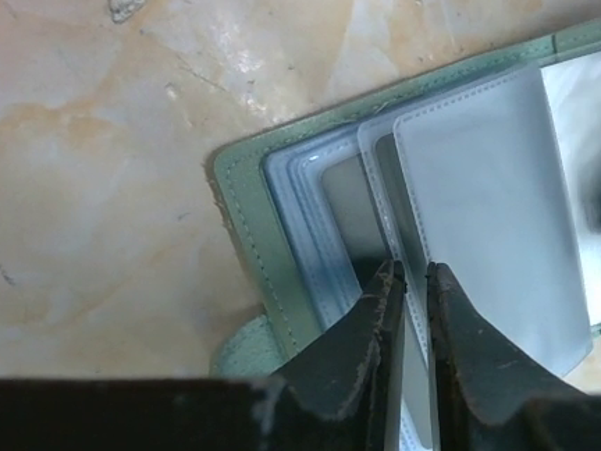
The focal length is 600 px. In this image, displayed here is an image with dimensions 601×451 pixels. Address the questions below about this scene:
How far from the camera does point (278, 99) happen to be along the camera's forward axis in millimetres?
145

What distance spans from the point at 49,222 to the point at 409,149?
0.270 ft

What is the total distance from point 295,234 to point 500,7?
8.8cm

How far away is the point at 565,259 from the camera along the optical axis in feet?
0.581

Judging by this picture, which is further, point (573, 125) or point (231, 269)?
point (573, 125)

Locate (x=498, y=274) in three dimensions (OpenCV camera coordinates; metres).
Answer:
(0.057, 0.015, 0.168)

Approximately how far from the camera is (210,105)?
0.458ft

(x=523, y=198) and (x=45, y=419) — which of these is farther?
(x=523, y=198)

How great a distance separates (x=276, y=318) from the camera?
6.03 inches

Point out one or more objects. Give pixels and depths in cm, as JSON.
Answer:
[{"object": "card holder", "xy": [484, 194], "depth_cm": 16.2}]

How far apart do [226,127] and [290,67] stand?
21 millimetres

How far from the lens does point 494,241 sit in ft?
0.543

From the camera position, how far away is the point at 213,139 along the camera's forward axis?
14.1cm

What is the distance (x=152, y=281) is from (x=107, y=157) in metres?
0.029

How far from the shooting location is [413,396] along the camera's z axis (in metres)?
0.171

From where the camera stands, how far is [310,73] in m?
0.147

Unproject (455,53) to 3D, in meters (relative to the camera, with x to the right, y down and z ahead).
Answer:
(0.043, -0.048, 0.161)

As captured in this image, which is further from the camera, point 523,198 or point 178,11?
point 523,198
